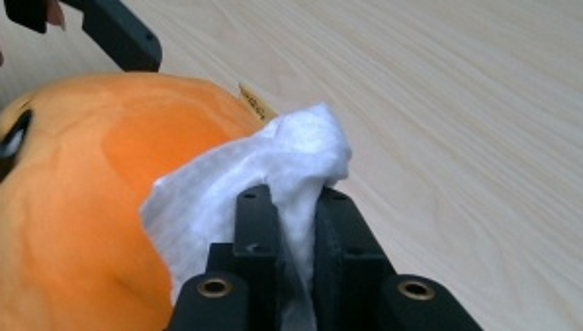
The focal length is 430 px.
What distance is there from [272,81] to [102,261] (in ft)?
0.708

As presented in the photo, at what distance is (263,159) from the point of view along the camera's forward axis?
98mm

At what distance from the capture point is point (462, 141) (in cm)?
27.0

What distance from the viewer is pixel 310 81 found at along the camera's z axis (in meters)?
0.301

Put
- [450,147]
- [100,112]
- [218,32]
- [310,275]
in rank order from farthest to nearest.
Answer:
[218,32]
[450,147]
[100,112]
[310,275]

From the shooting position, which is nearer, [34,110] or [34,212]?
[34,212]

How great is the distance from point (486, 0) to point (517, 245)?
0.796 feet

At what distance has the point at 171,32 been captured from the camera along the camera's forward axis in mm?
332

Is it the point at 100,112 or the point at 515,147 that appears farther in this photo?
the point at 515,147

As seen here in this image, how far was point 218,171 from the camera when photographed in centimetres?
9.5

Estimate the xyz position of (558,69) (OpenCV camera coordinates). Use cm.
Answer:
(18.7, -6.7, 32.3)

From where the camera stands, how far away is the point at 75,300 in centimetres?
10.4

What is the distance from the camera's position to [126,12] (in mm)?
162

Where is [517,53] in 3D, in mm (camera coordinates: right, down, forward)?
(164, -81, 333)

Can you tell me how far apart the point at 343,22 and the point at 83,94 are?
258 millimetres

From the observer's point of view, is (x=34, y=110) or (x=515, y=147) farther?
(x=515, y=147)

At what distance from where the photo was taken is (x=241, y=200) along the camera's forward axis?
0.089m

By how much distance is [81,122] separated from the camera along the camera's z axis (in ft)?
0.408

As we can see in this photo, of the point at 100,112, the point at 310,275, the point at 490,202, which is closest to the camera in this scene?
the point at 310,275

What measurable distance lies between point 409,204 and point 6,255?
19.1cm

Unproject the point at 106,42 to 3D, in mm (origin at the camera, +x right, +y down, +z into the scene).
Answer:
(-75, -50, 168)

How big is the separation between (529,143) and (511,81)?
61mm

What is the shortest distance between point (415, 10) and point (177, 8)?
0.197 meters
